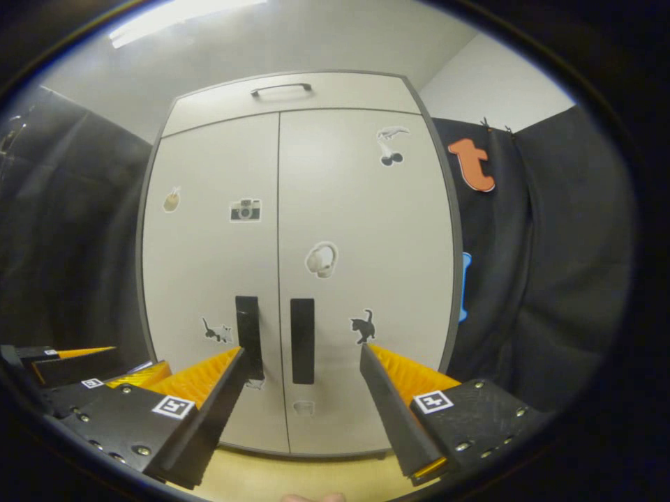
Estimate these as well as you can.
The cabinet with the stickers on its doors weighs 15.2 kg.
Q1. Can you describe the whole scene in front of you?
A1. A light-coloured cabinet with a top drawer and two closed doors fills the middle of the view, and its doors are decorated with stickers. Dark fabric hangs on both sides, with a letter-shaped piece on the right. Gripper parts with printed square markers reach in from the lower left and lower right.

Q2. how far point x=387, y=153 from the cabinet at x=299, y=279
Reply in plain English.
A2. I get 248 mm.

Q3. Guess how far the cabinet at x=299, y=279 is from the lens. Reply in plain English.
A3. I'd say 287 mm.

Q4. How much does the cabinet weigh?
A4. 15.2 kg

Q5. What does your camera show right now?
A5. It shows a pale two-door cabinet with a drawer on top and stickers on its doors, with gripper fingers reaching in from the lower corners.

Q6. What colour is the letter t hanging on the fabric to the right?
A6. The letter t is orange.

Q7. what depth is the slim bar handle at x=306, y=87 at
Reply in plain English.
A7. 309 mm or so.

